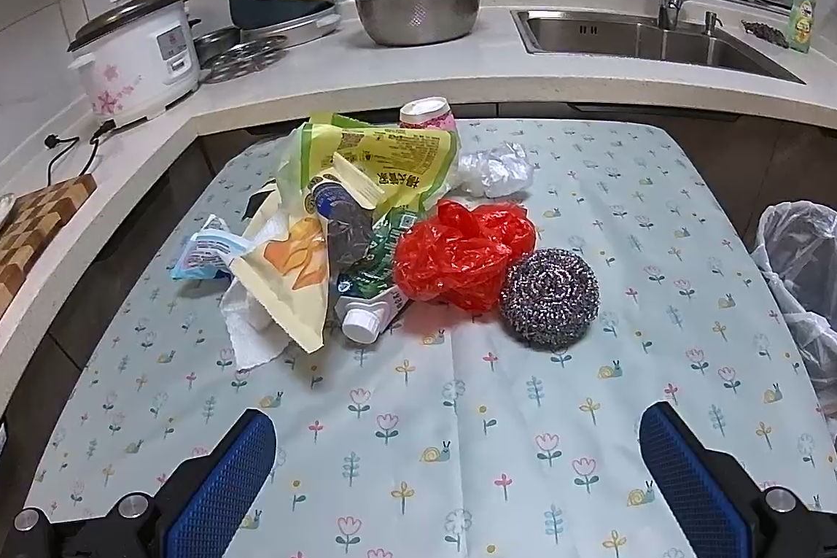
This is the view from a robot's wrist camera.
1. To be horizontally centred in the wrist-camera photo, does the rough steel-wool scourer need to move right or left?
left
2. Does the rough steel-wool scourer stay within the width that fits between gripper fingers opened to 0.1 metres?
yes
